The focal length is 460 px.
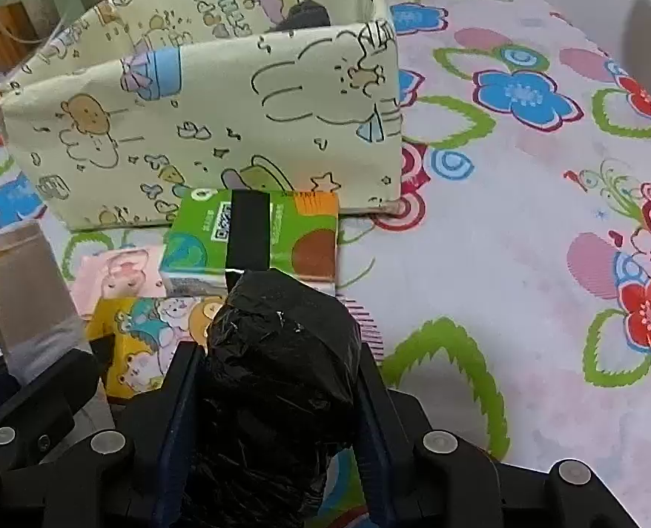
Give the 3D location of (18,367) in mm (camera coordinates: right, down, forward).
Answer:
(-93, 34, 114)

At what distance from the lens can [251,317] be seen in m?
0.103

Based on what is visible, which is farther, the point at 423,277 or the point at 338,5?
the point at 338,5

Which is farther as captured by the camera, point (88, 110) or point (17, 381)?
point (88, 110)

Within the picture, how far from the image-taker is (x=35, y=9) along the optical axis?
0.543m

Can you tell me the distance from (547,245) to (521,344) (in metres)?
0.058

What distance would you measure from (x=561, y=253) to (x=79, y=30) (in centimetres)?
31.4

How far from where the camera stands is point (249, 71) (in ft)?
0.533

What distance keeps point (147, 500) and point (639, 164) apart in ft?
0.989

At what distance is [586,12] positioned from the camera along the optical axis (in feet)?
1.948

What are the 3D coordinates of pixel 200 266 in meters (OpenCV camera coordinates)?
(-0.050, 0.001, 0.179)

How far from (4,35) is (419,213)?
0.705 meters

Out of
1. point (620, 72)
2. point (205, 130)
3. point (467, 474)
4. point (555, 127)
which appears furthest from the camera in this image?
point (620, 72)

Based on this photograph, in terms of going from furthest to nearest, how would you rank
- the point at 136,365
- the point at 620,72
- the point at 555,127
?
the point at 620,72 → the point at 555,127 → the point at 136,365

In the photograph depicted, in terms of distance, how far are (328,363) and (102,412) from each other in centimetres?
8.7

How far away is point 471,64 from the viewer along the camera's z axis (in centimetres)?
32.4

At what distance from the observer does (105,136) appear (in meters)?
0.189

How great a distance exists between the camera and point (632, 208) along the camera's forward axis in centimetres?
21.2

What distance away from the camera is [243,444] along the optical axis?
98 mm

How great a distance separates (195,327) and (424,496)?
0.389 ft

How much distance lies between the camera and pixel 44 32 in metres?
0.573

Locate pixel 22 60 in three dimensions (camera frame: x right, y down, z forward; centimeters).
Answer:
(-45.6, -31.1, 53.3)

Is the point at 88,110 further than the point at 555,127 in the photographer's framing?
No
